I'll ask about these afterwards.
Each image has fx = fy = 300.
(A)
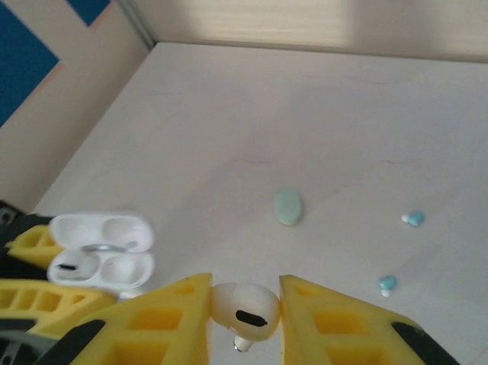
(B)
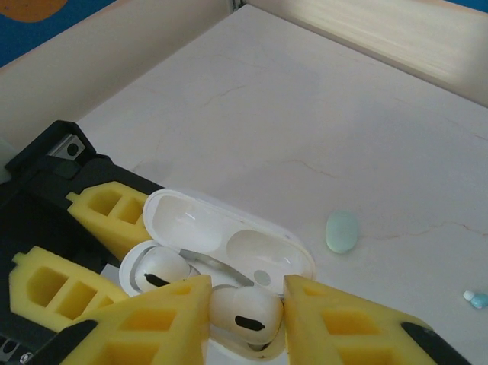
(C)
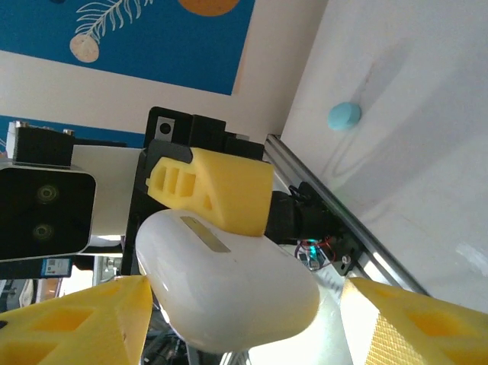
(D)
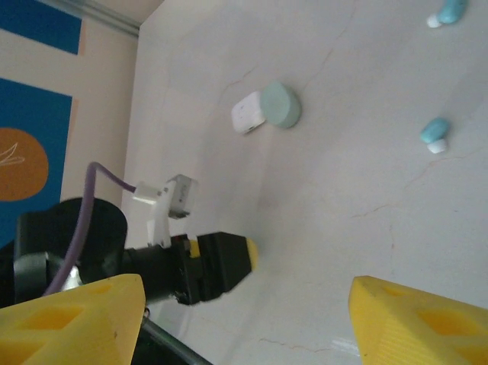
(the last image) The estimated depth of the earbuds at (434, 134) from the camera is 23.1cm.
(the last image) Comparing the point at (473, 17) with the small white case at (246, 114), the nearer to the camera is the point at (473, 17).
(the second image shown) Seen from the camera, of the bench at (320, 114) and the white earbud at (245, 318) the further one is the bench.
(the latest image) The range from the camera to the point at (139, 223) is 66.1cm.
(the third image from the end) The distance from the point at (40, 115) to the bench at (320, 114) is 56.4cm.
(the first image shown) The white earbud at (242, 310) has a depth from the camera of 8.1cm.
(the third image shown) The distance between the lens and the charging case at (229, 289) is 7.0cm.
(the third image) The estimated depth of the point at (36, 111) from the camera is 59.6cm.
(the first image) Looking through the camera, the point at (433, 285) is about 37.5cm away.
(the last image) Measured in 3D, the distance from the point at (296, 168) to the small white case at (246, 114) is 10.5cm.
